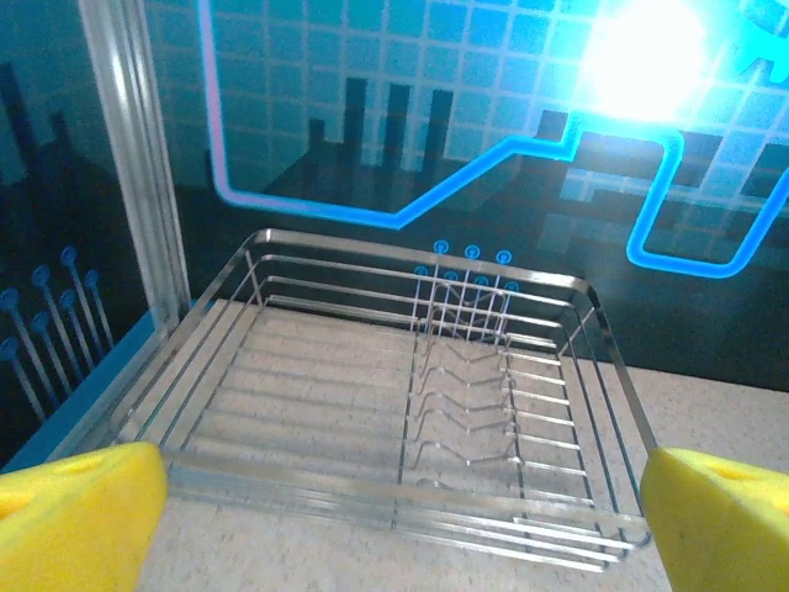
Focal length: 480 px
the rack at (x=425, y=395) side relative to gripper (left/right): Right
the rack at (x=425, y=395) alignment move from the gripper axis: 1.1 in right, 10.6 in down
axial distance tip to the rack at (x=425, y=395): 14.1 in
